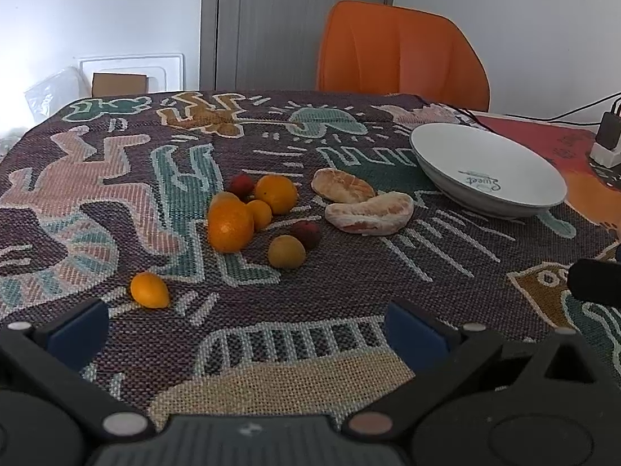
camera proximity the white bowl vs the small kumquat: the small kumquat
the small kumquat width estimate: 2.6 centimetres
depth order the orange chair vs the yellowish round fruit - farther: the orange chair
